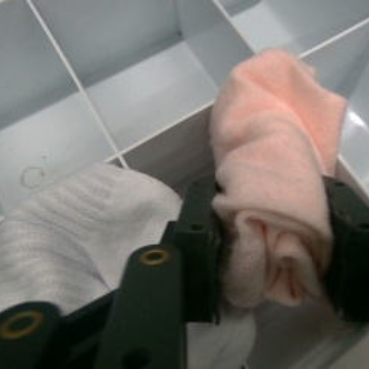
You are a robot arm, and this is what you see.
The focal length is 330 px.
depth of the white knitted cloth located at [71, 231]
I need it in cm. 9.8
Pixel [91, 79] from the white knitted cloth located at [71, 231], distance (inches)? 4.4
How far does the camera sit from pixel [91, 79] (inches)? 7.3
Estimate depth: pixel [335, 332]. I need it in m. 0.071
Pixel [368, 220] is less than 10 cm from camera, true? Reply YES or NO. YES
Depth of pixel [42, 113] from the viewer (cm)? 18.2
